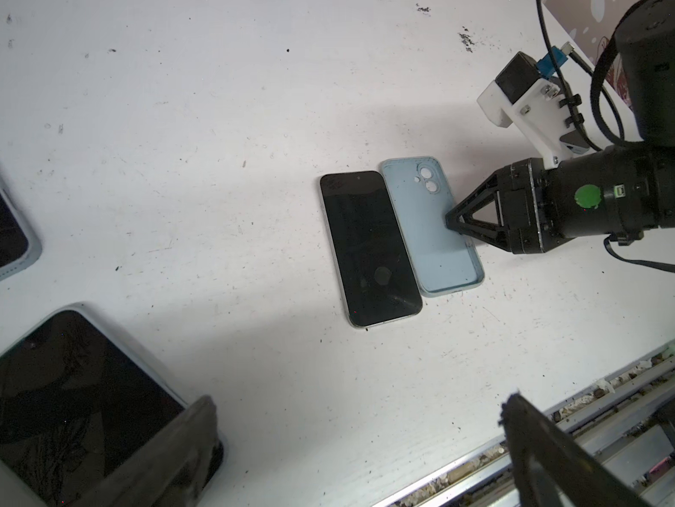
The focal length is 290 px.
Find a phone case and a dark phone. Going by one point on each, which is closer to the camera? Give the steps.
Phone case: at (443, 256), depth: about 29.7 cm
Dark phone: at (64, 407), depth: about 17.5 cm
Compare the depths: 17.5 < 29.7
Answer: dark phone
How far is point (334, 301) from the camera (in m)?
0.25
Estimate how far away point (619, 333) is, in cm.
31.0
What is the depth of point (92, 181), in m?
0.25
